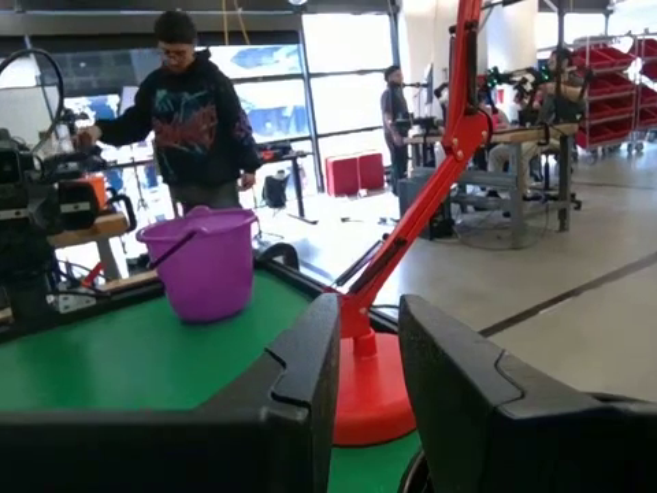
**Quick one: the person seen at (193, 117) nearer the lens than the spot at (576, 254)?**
Yes.

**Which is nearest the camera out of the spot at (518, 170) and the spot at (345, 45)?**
The nearer to the camera, of the spot at (518, 170) and the spot at (345, 45), is the spot at (518, 170).

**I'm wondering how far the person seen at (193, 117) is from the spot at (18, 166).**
The Euclidean distance from the spot at (18, 166) to the person seen at (193, 117) measures 5.2 ft.

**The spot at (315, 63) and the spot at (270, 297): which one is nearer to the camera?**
Of the spot at (315, 63) and the spot at (270, 297), the camera is closer to the spot at (270, 297).

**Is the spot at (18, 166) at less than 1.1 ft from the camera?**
No.

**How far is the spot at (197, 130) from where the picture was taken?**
The spot at (197, 130) appears at a camera distance of 6.7 ft.

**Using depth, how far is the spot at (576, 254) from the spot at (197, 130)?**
Straight-line distance, the spot at (576, 254) to the spot at (197, 130): 8.5 ft.

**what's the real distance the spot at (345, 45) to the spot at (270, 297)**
A straight line from the spot at (345, 45) to the spot at (270, 297) would be 18.0 ft long.

